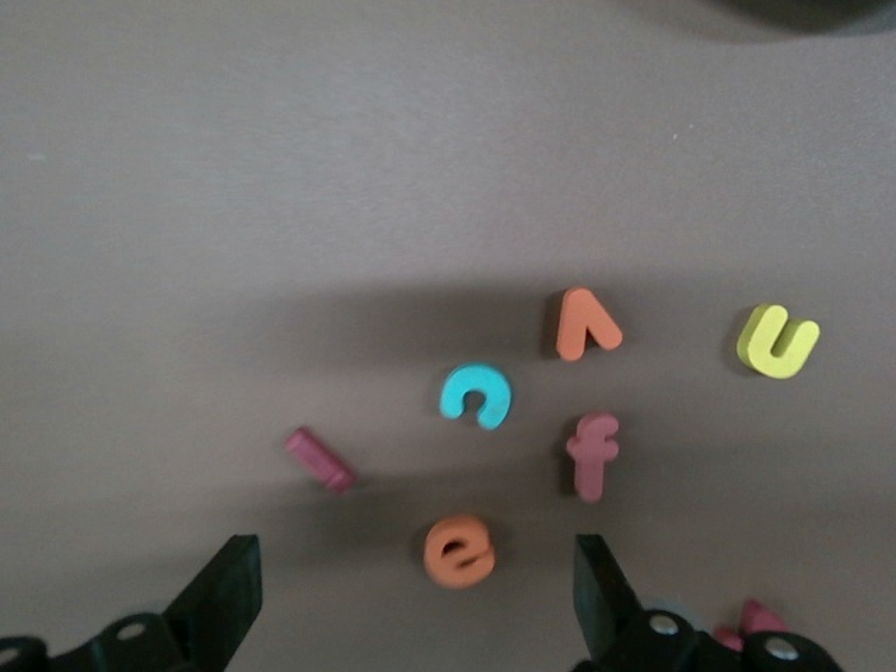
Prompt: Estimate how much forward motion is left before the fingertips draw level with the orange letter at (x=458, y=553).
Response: around 3.9 centimeters

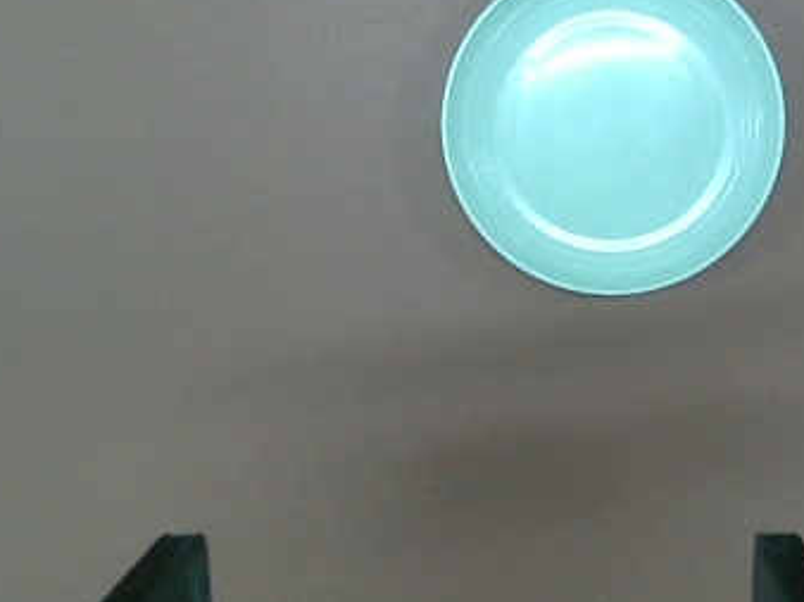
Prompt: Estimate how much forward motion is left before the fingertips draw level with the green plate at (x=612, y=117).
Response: around 39.3 centimeters

